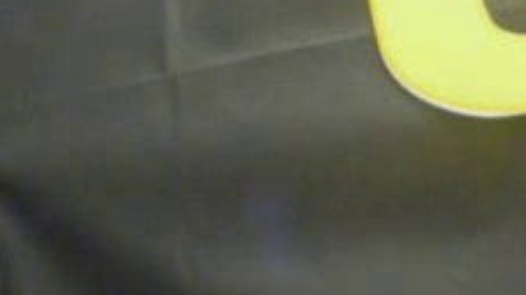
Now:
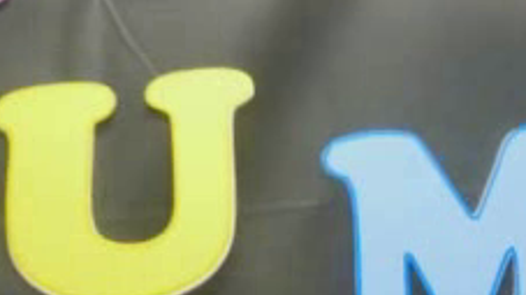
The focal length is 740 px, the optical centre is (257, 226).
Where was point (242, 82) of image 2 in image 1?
out of view
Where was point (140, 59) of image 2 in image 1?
out of view
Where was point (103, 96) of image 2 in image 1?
out of view
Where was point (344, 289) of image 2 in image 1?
out of view
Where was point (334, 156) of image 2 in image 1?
out of view
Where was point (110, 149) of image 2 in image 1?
out of view
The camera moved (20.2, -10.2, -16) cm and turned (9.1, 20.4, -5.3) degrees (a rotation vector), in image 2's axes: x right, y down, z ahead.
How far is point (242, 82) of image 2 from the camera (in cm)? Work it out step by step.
In image 1: out of view, so can't triangulate
Depth ≈ 98.4 cm
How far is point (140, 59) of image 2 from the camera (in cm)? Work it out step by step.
In image 1: out of view, so can't triangulate
Depth ≈ 101.1 cm
